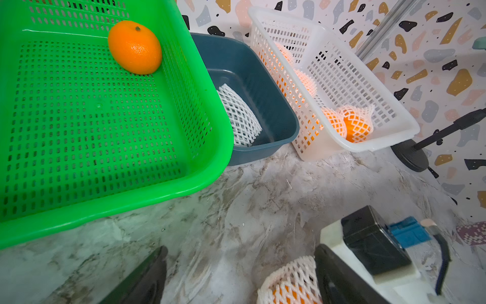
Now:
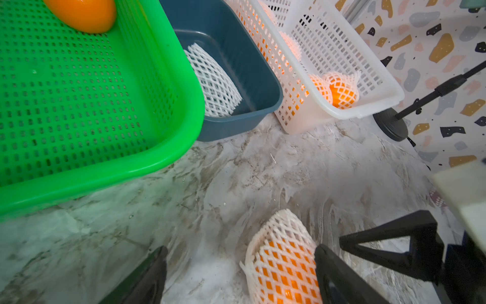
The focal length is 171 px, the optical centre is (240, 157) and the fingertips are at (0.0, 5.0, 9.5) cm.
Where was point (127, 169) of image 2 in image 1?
[166, 193]
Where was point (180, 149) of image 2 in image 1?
[211, 177]
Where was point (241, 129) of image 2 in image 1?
[260, 156]
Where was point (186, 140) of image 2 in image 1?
[217, 170]
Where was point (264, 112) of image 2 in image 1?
[282, 142]
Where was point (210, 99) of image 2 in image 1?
[235, 131]
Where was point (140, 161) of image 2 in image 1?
[177, 186]
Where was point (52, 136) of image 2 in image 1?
[107, 157]
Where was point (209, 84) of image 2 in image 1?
[235, 118]
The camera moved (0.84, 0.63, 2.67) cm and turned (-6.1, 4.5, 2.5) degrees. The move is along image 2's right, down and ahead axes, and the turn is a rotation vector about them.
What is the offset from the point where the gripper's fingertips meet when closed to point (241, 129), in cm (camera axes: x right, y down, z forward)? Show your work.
In image 1: (260, 156)
Lens distortion: small
With the camera's turn undone = (260, 156) rotated by (6.1, -4.5, -2.5) degrees = (246, 137)
Disparity in y = 137 - 129 = 8 px, too small to triangulate
Depth ~ 24.0 cm
Right of the camera = (x - centre x) * depth / focal length = (241 - 240) * 24.0 / 171 = 0.1 cm
Down from the camera = (y - centre y) * depth / focal length = (129 - 157) * 24.0 / 171 = -3.9 cm
From the fingertips = (right, down, depth) - fingertips = (0.1, -3.9, 24.0) - (0.0, 5.0, 9.5) = (0.1, -8.9, 14.5) cm
Is that point where the fingertips would close? no
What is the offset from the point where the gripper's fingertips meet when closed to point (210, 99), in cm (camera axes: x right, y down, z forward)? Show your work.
In image 1: (235, 131)
Lens distortion: small, but non-square pixels can throw off triangulation
Depth ~ 20.7 cm
Right of the camera ~ -3.6 cm
Down from the camera ~ -6.6 cm
From the fingertips = (right, down, depth) - fingertips = (-3.6, -6.6, 20.7) - (0.0, 5.0, 9.5) = (-3.6, -11.6, 11.2) cm
Is that point where the fingertips would close? no
